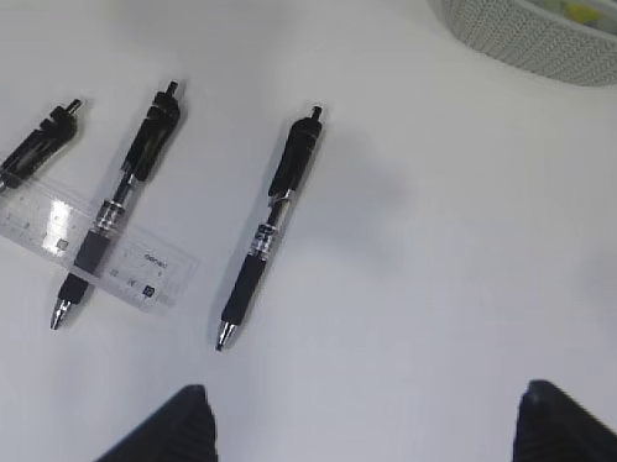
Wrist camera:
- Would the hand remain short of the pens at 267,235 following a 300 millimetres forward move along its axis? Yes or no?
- no
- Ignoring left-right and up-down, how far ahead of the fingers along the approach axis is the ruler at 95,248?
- approx. 202 millimetres
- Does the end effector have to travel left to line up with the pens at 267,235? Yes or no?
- yes
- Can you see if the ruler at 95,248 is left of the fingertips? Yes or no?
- yes
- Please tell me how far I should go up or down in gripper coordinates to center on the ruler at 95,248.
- down: 48 millimetres
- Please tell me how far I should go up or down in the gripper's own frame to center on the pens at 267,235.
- down: 45 millimetres
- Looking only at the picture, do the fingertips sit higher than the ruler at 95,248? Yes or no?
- no
